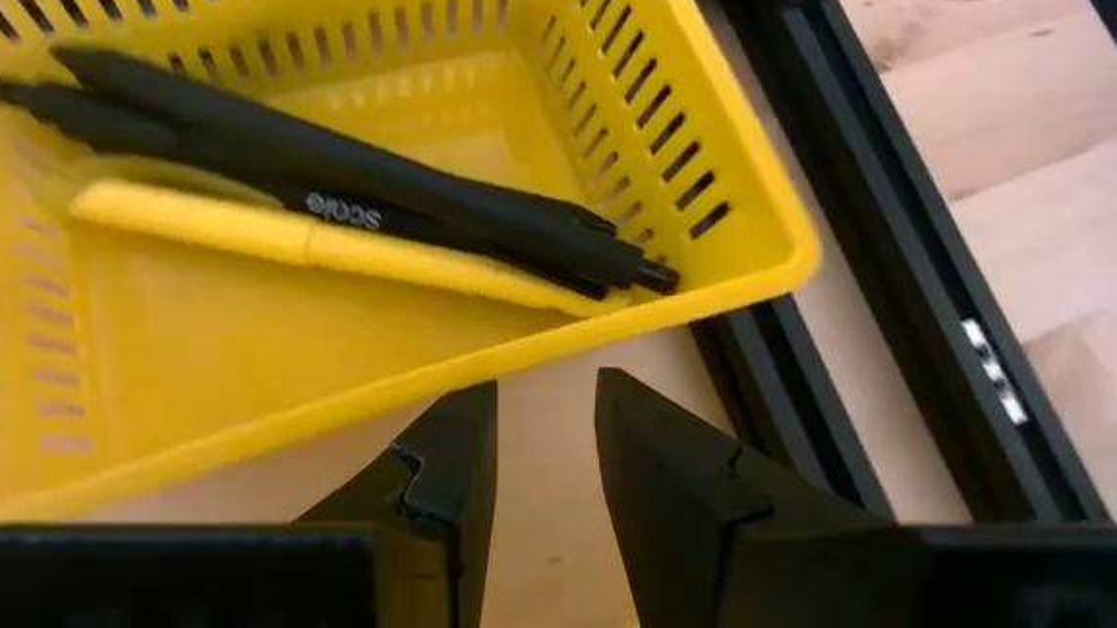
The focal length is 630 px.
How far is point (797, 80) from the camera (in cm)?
18.1
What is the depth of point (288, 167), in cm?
15.8
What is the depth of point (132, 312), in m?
0.161
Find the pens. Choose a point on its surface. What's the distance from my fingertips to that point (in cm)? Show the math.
Where the fingertips would meet: at (558, 392), depth ≈ 10.9 cm
Pens: at (344, 176), depth ≈ 15.7 cm
Forward = object depth - fingertip depth = 15.7 - 10.9 = 4.8 cm
Right of the fingertips ≈ -4.8 cm
Down from the fingertips ≈ -4.5 cm
Straight-line distance = sqrt(forward^2 + right^2 + down^2) = sqrt(4.8^2 + (-4.8)^2 + (-4.5)^2) = 8.1 cm
